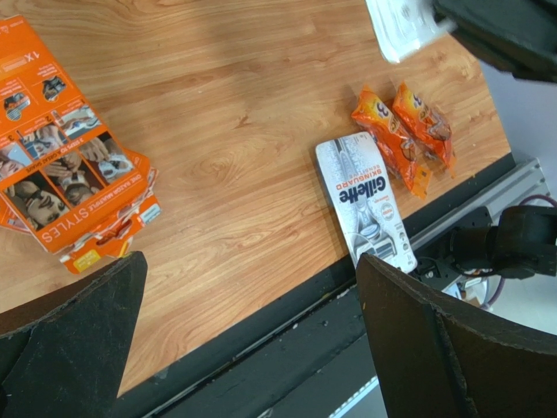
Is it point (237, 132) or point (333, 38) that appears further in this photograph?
point (333, 38)

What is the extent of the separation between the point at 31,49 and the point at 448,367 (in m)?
0.361

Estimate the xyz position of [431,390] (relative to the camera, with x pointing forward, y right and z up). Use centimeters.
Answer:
(8.9, 3.5, -4.2)

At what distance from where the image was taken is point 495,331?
3.01 inches

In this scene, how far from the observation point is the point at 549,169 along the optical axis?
0.752 metres

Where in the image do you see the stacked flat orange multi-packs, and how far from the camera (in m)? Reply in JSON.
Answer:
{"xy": [25, 140], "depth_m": 0.282}

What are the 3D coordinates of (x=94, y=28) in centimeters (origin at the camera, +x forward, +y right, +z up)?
(36.9, -18.6, 18.3)

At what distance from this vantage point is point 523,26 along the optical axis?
0.640 feet

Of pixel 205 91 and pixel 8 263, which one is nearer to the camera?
pixel 8 263

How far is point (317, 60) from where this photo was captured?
0.511 m

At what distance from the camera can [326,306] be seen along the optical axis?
1.536 ft

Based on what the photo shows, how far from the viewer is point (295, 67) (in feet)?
1.608

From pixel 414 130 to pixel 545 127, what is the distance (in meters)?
0.342

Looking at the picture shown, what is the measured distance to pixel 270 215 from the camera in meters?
0.445

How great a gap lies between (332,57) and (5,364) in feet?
1.750

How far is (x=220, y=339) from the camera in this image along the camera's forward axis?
1.319ft

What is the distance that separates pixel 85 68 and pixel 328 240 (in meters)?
0.334

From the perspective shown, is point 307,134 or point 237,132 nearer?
point 237,132
